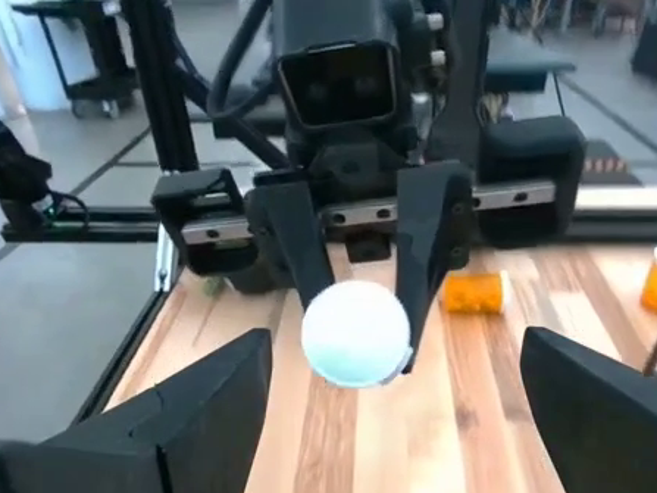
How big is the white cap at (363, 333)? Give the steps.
Physical size ≈ 2.7 cm
Opposite edges: (301, 340), (409, 328)
Apparent size = √((409 - 301)² + (340 - 328)²) = 109 px
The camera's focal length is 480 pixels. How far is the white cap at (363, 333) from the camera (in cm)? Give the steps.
Depth = focal length × physical size / apparent size = 480 × 2.7 / 109 = 11.9 cm
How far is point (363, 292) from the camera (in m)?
0.119
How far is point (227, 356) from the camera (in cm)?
8.8
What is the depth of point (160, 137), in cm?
58.4
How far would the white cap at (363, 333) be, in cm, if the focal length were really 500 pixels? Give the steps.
Depth = focal length × physical size / apparent size = 500 × 2.7 / 109 = 12.4 cm
